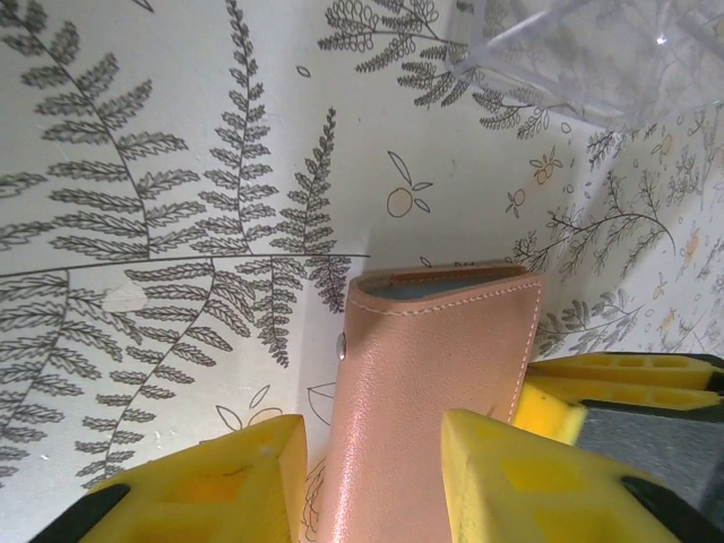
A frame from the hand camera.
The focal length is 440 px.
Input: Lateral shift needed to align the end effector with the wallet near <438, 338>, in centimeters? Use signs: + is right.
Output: 1.6
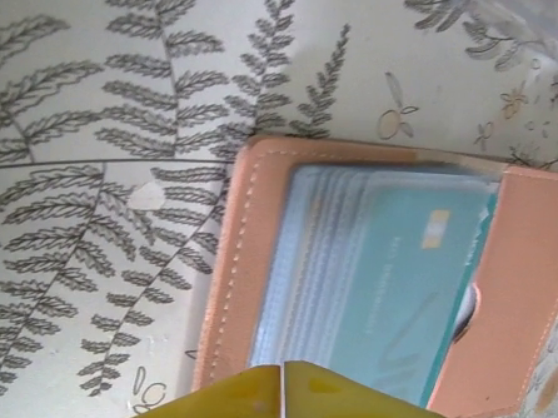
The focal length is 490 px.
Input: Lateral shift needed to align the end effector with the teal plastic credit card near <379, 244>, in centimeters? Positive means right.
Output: 2.3
